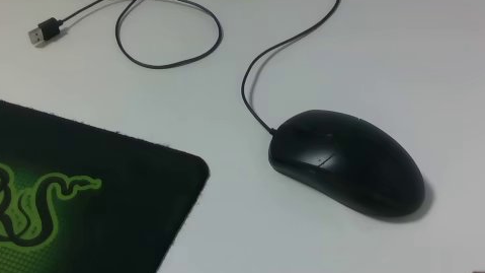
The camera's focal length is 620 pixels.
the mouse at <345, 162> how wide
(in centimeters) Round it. 6 centimeters
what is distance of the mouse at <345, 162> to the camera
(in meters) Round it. 0.41 meters
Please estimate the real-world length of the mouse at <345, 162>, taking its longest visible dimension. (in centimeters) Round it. 11 centimeters
